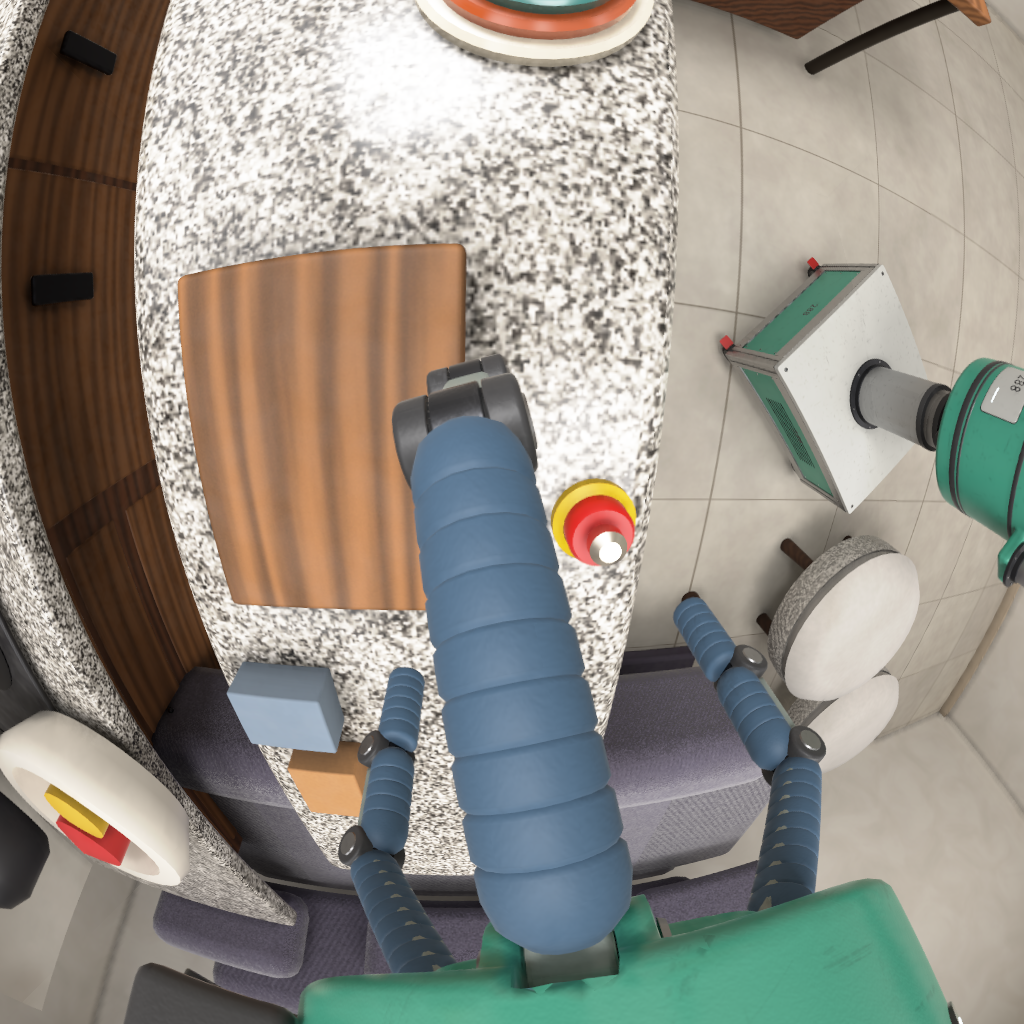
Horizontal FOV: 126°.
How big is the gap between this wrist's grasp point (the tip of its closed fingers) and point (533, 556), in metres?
0.128

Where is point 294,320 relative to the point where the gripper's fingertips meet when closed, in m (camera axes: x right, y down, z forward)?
(-0.142, -0.144, 0.078)

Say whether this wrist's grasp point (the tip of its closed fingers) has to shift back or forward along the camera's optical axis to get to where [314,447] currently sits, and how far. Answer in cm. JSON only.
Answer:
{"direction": "forward", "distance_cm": 11.3}

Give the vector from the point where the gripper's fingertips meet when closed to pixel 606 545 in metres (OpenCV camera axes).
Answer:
(0.059, -0.002, 0.143)

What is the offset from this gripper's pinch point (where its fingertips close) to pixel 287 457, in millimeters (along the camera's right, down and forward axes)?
(-158, -62, 114)

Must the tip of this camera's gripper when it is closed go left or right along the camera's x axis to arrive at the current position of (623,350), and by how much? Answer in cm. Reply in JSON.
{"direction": "right", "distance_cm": 7.4}

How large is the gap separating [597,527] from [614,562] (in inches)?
1.10

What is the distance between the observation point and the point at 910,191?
0.969 metres

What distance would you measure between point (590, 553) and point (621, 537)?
0.025m

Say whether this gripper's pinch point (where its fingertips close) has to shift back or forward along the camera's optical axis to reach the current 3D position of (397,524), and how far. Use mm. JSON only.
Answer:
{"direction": "forward", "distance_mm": 141}

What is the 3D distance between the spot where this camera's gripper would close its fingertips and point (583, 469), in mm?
194

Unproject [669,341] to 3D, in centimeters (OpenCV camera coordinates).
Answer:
(12.1, -13.1, 32.8)

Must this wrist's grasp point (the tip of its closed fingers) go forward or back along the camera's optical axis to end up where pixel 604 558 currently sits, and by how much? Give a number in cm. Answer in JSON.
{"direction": "forward", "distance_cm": 14.7}

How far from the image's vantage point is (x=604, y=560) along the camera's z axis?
12.68 inches

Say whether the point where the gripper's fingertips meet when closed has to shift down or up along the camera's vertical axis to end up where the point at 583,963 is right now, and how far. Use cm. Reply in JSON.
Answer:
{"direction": "down", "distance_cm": 1.8}

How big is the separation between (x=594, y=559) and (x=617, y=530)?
0.086 ft

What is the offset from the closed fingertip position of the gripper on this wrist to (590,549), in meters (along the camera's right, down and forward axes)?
(0.048, 0.001, 0.149)

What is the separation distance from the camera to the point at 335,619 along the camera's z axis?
1.297ft

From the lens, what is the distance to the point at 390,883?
98 mm

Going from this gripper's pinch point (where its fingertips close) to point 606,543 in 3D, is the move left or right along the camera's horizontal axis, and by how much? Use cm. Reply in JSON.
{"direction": "right", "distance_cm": 5.9}
